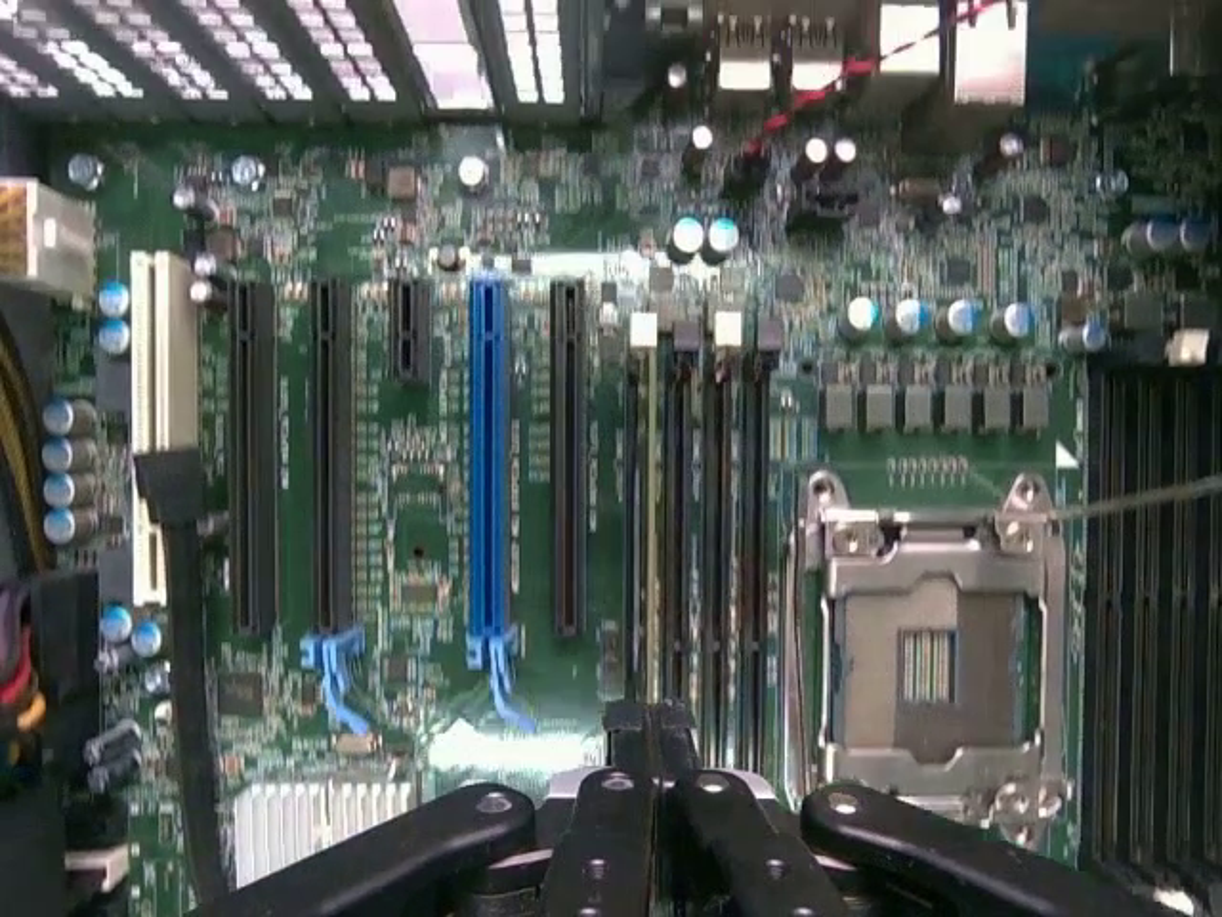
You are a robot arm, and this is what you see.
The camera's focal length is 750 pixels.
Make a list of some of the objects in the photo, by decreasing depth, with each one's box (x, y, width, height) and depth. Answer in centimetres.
- cylindrical capacitor: [1121, 218, 59, 40], 19.4 cm
- cylindrical capacitor: [82, 718, 61, 48], 19.4 cm
- cylindrical capacitor: [1058, 319, 51, 36], 19.3 cm
- black expansion slot: [227, 283, 52, 355], 19.2 cm
- cylindrical capacitor: [989, 302, 46, 44], 19.2 cm
- cylindrical capacitor: [836, 296, 44, 46], 19.2 cm
- cylindrical capacitor: [934, 298, 46, 46], 19.1 cm
- cylindrical capacitor: [886, 298, 44, 46], 19.1 cm
- black expansion slot: [550, 281, 38, 357], 19.0 cm
- cylindrical capacitor: [701, 218, 40, 48], 19.0 cm
- black expansion slot: [309, 281, 46, 351], 18.9 cm
- cylindrical capacitor: [666, 216, 39, 50], 18.9 cm
- cylindrical capacitor: [130, 619, 34, 40], 18.8 cm
- cylindrical capacitor: [99, 602, 35, 44], 18.8 cm
- cylindrical capacitor: [42, 474, 55, 34], 18.7 cm
- cylindrical capacitor: [40, 437, 57, 37], 18.7 cm
- cylindrical capacitor: [97, 319, 35, 38], 18.7 cm
- cylindrical capacitor: [97, 281, 33, 36], 18.6 cm
- cylindrical capacitor: [682, 124, 32, 56], 18.6 cm
- white expansion slot: [130, 252, 69, 354], 18.1 cm

